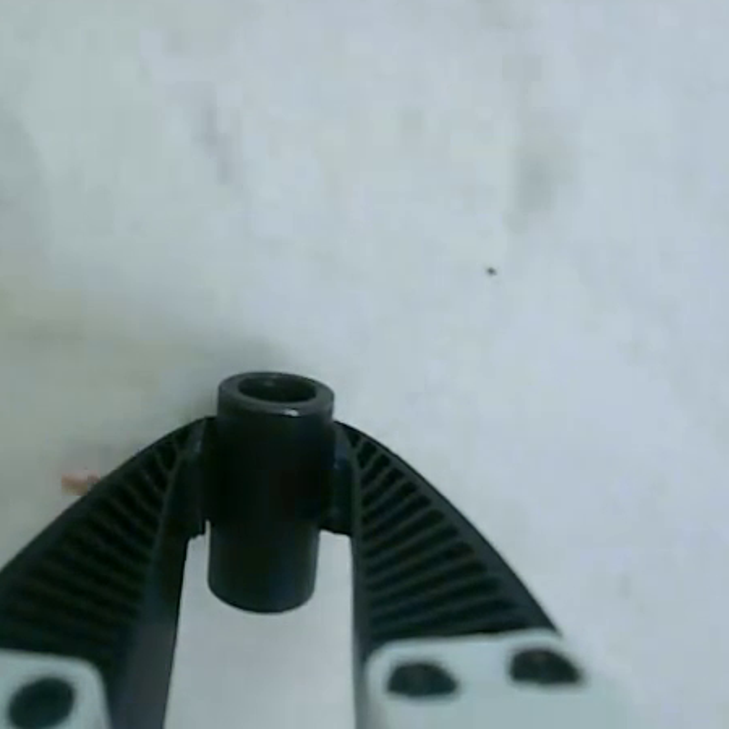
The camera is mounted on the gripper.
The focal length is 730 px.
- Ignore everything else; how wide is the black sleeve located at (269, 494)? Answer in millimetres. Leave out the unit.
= 21
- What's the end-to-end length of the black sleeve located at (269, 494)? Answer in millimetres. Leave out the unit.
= 42
